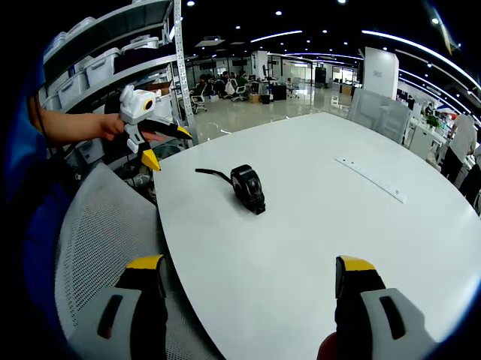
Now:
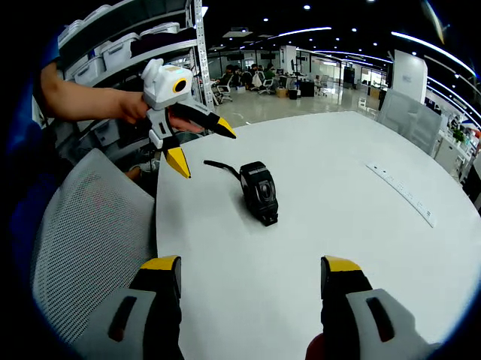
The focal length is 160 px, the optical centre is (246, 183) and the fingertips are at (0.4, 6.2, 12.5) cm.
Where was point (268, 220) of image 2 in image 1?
[258, 209]
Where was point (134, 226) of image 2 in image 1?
[142, 229]
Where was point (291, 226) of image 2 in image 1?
[279, 216]
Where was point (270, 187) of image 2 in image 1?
[257, 182]
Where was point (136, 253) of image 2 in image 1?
[147, 251]
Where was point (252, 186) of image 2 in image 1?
[243, 183]
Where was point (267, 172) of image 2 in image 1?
[253, 172]
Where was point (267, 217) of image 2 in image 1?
[257, 208]
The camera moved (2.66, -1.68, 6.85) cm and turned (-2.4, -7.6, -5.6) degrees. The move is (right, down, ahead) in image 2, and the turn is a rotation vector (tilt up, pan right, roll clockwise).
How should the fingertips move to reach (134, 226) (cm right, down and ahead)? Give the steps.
In image 1: (142, 229)
Lens distortion: too large to triangulate
Depth by eye ≈ 25.6 cm
Right of the camera ≈ -22.6 cm
Down from the camera ≈ 8.7 cm
From the fingertips = (right, down, depth) − fingertips = (-22.6, 8.7, 25.6) − (0.4, 6.2, 12.5) = (-23.0, 2.5, 13.1) cm
Would closing now pinch that exact spot? no
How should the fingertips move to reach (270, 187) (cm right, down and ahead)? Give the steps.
In image 1: (257, 182)
Lens distortion: too large to triangulate
Depth by eye ≈ 25.7 cm
Right of the camera = (x − centre x) × depth ÷ focal length = (270 − 246) × 25.7 ÷ 160 = 3.9 cm
Down from the camera = (y − centre y) × depth ÷ focal length = (187 − 183) × 25.7 ÷ 160 = 0.6 cm
From the fingertips = (right, down, depth) − fingertips = (3.9, 0.6, 25.7) − (0.4, 6.2, 12.5) = (3.5, -5.6, 13.2) cm
Would closing now pinch that exact spot? no
